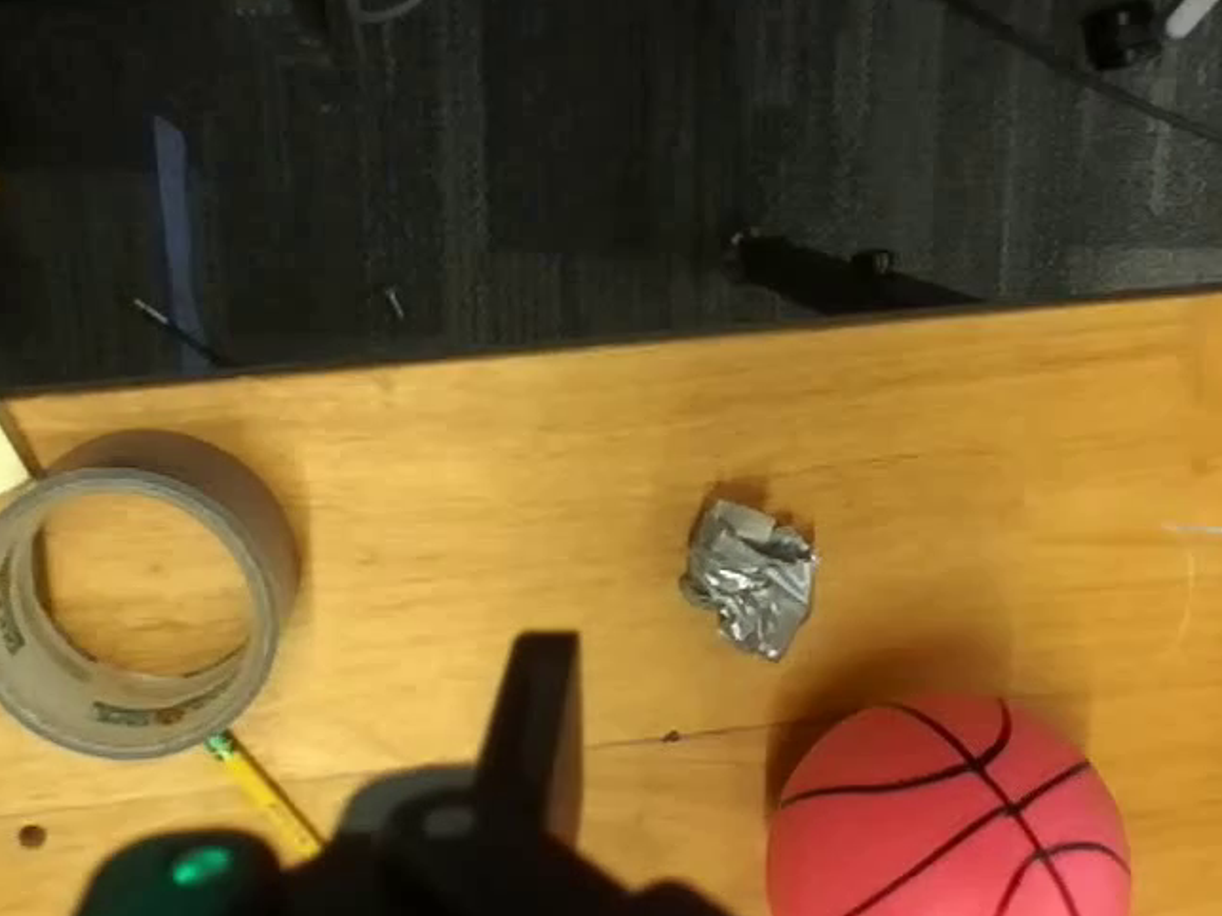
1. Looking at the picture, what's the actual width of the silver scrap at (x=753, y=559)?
4.6 cm
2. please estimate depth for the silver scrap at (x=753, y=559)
Close to 46.7 cm.
